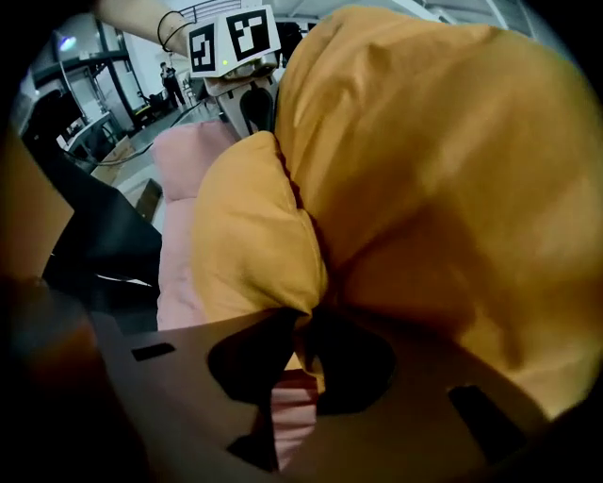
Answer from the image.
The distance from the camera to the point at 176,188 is 25.6 cm.
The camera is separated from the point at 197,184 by 26.4 cm.
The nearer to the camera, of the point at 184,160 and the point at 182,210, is the point at 184,160.
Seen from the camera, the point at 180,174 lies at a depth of 24.0 cm.
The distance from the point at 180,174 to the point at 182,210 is 8.3 cm.
